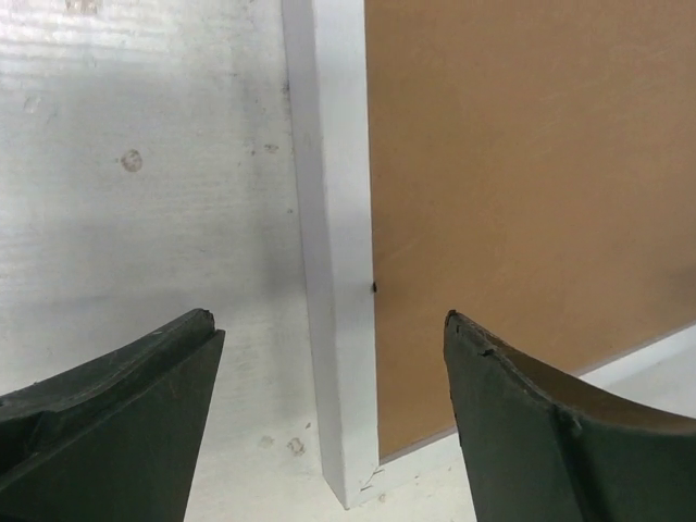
Taking depth into account, what's the distance between the surface at (103, 41) and the surface at (405, 467)?
=> 20.7cm
quick q: the surface at (320, 285) under 26cm from the cam? Answer yes or no.
=> yes
Work out how far the surface at (405, 467) is from the camera's viewpoint.
=> 22.0cm
What depth does the camera see the surface at (103, 41) at?
=> 13.9cm
distance from camera to the surface at (479, 259)?
=> 20.9cm
how far away is the surface at (657, 203) from the camera in this shot
=> 25.9cm
From where this photo was taken, how far away is the surface at (507, 318)?
=> 22.9cm
